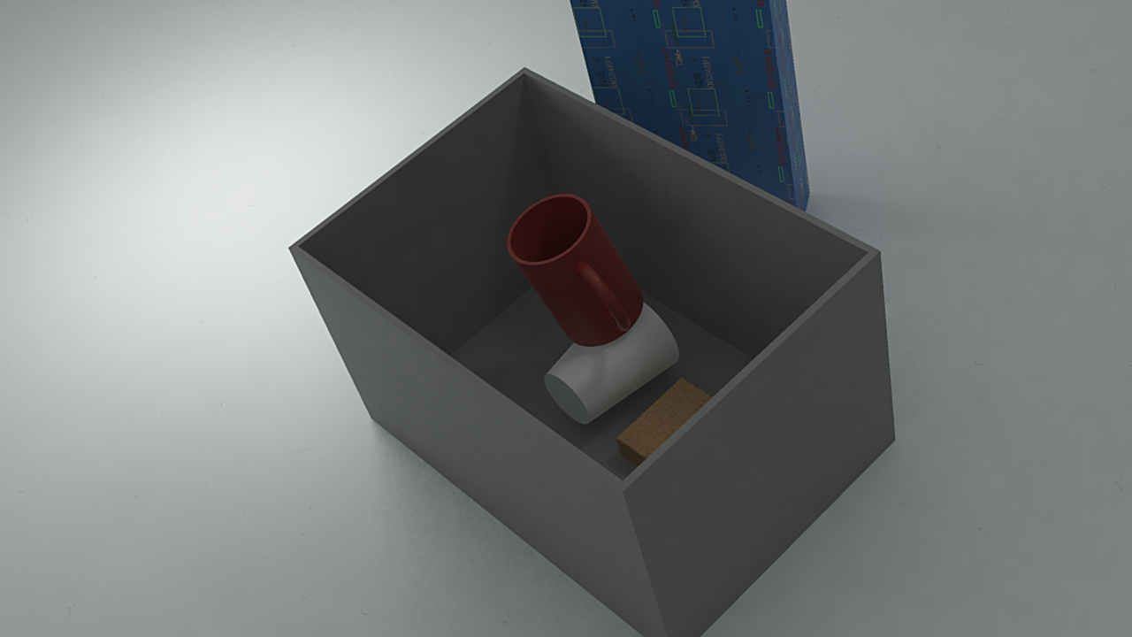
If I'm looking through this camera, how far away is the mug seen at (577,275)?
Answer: 1.2 metres
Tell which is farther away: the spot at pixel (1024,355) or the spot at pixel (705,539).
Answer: The spot at pixel (1024,355)
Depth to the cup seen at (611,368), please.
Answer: 1.2 metres
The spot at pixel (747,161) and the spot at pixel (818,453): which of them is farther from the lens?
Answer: The spot at pixel (747,161)
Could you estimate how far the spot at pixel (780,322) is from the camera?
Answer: 1.2 metres
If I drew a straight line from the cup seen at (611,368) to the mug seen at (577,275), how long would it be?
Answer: 0.1 metres
